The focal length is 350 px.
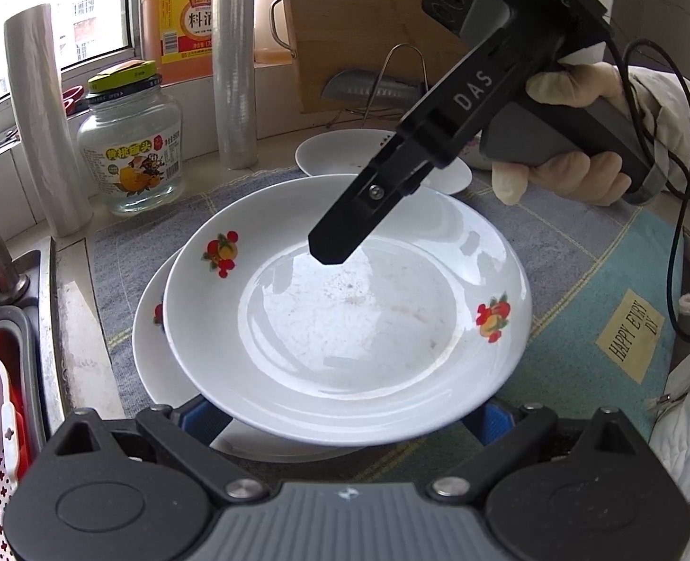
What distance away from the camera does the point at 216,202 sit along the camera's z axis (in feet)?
1.065

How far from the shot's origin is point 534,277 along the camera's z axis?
10.69 inches

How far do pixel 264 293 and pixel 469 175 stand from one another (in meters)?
0.256

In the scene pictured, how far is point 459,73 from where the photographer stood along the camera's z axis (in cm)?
9.4

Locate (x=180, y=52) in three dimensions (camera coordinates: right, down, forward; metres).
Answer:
(-0.201, -0.284, 0.332)

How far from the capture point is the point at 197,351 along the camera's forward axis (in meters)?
0.135

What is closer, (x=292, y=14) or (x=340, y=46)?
(x=292, y=14)

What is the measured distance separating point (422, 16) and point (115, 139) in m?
0.484

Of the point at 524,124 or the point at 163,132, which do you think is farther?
the point at 163,132

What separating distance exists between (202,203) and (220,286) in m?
0.182

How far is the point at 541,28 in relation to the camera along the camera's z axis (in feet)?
0.342

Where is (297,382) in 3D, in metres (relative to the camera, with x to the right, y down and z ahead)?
(-0.021, 0.044, 0.148)

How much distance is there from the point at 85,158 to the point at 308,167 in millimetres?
232

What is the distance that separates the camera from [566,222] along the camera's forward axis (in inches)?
13.97

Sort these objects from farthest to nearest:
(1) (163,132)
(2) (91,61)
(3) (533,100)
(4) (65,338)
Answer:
(2) (91,61), (1) (163,132), (4) (65,338), (3) (533,100)

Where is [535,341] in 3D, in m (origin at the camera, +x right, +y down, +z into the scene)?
(0.133, 0.041, 0.218)

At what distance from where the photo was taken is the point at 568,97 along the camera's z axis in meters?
0.130

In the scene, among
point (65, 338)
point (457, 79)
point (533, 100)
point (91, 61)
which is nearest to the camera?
point (457, 79)

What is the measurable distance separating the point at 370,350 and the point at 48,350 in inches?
8.60

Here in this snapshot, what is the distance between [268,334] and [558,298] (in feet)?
0.760

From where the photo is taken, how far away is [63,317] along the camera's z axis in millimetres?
208

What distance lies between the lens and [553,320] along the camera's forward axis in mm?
235

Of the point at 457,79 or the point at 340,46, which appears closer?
the point at 457,79
